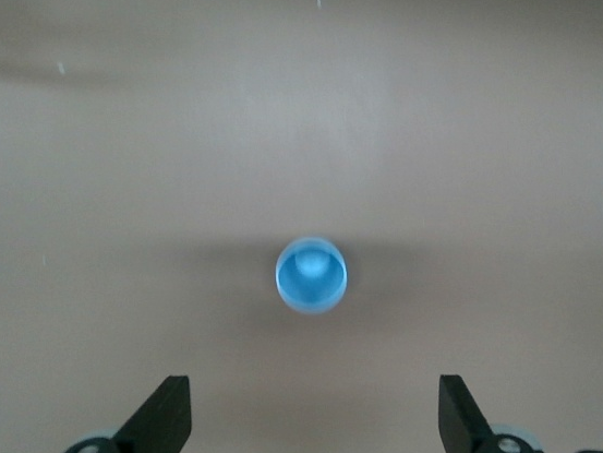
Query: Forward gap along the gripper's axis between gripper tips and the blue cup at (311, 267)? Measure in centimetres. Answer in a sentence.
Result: Only counting the approach direction, the blue cup at (311, 267) is forward of the fingertip plane by 38.1 cm.
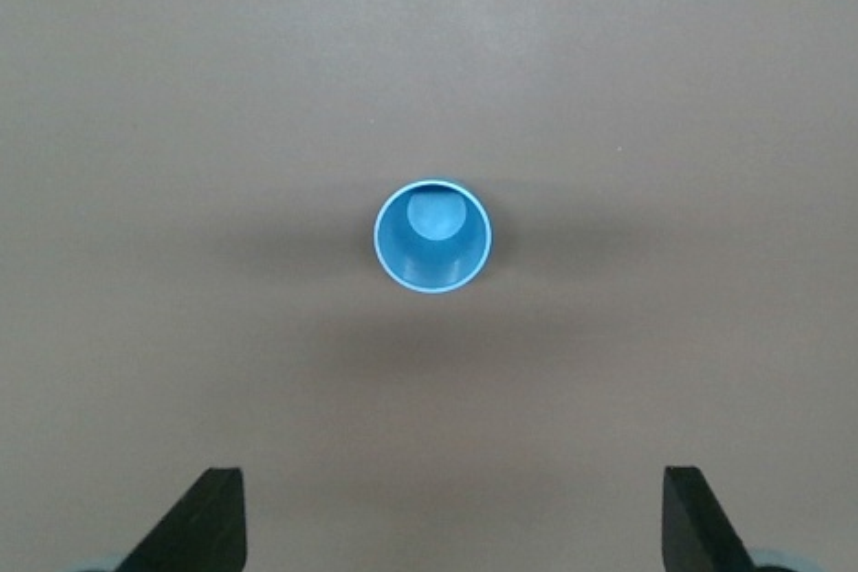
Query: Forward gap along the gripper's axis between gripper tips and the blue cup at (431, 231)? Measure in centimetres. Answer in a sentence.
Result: Only counting the approach direction, the blue cup at (431, 231) is forward of the fingertip plane by 40.2 cm.
